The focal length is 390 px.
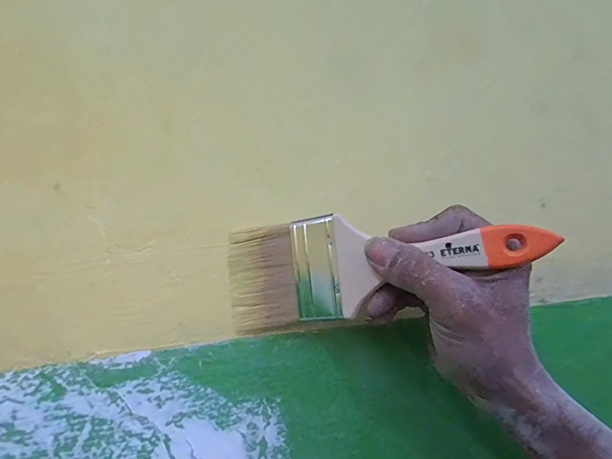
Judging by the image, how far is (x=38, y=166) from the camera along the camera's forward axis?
0.279 metres

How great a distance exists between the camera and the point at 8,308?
0.252m

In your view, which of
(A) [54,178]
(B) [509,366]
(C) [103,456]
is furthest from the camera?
(A) [54,178]

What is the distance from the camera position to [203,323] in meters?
0.280

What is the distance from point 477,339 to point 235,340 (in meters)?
0.160

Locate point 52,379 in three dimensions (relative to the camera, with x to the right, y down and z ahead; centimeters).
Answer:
(-16.9, 10.0, 25.2)

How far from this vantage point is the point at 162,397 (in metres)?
0.264

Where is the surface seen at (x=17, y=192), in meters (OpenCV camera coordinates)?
(-0.207, -0.026, 0.269)

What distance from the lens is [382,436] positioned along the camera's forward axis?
29.2 centimetres

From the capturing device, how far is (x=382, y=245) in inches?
9.65

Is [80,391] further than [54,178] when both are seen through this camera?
No

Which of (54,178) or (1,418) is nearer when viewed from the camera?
(1,418)

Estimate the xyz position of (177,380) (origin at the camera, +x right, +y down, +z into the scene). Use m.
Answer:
(-0.091, 0.106, 0.268)

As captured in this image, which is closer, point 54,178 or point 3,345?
point 3,345

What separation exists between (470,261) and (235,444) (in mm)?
199

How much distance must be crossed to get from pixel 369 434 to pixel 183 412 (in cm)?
13.5

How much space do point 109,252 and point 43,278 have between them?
0.045 metres

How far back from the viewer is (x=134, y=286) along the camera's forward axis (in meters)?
0.273

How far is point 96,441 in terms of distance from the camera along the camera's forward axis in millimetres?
250

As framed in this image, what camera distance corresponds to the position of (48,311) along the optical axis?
0.256 meters

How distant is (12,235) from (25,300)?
0.153 ft

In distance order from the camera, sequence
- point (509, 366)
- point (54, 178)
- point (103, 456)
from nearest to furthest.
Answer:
point (509, 366) < point (103, 456) < point (54, 178)

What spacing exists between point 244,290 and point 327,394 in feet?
0.322
